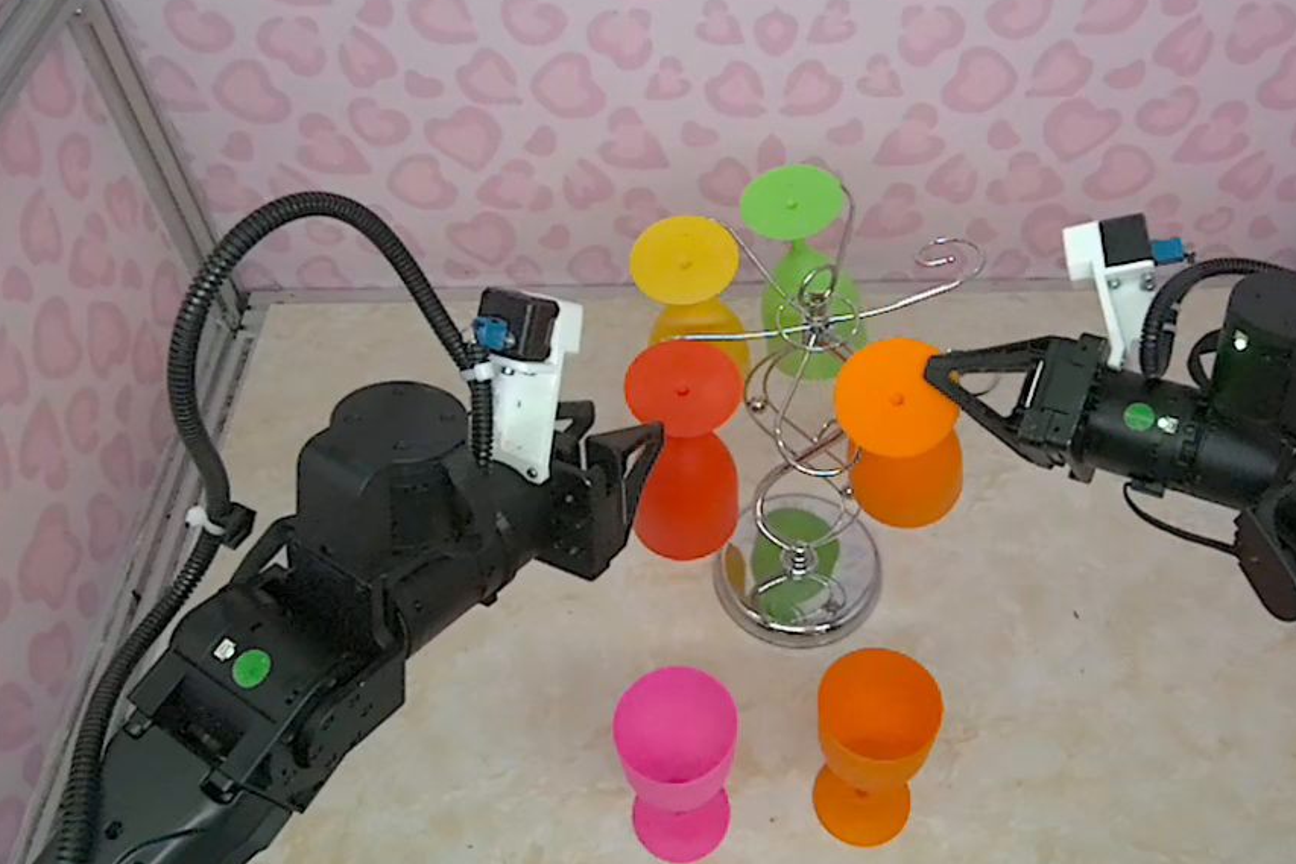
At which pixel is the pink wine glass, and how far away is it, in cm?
(675, 728), 82.7 cm
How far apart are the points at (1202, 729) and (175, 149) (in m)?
1.067
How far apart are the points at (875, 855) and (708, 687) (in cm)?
21.7
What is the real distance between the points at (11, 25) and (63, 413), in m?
0.323
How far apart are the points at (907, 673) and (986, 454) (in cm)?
37.3
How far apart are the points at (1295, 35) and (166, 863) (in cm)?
107.9
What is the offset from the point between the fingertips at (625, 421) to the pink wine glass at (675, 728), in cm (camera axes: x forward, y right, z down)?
16.3, 2.4, 22.8
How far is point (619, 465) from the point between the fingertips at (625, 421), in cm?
8.3
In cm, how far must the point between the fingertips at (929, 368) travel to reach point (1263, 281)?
19.1
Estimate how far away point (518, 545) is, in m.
0.555
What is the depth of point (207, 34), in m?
1.019
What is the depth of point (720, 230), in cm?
79.8
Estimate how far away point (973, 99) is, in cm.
109.0
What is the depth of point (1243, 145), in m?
1.129
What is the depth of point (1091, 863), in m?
0.854
